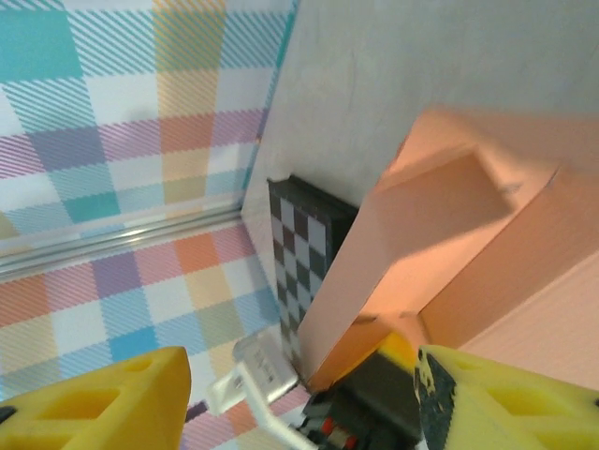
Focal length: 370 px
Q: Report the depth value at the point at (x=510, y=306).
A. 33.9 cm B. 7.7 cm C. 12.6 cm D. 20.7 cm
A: D. 20.7 cm
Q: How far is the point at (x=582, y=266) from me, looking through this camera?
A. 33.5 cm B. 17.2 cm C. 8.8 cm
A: B. 17.2 cm
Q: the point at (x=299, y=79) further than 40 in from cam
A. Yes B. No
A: B. No
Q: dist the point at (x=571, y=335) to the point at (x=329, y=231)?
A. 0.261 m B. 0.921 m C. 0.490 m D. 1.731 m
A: A. 0.261 m
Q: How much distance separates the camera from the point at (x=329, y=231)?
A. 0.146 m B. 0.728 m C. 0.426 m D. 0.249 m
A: C. 0.426 m
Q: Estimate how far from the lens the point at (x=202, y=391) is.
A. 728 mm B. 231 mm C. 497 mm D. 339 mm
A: A. 728 mm
